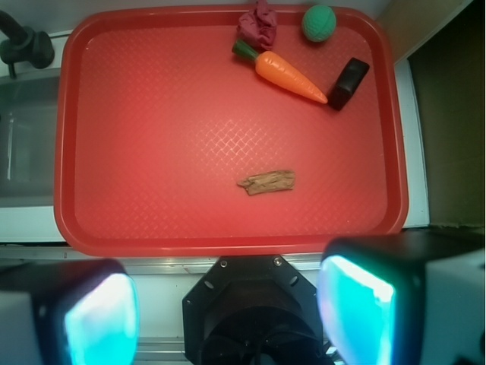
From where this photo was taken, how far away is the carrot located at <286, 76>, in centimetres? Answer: 28.5 centimetres from the camera.
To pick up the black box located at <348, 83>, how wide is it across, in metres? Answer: Looks like 0.022 metres.
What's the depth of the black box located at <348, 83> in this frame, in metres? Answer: Approximately 0.257 metres.
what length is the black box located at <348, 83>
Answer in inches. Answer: Around 2.2 inches, longest side.
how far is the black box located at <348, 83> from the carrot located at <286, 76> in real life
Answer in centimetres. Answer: Around 6.8 centimetres.
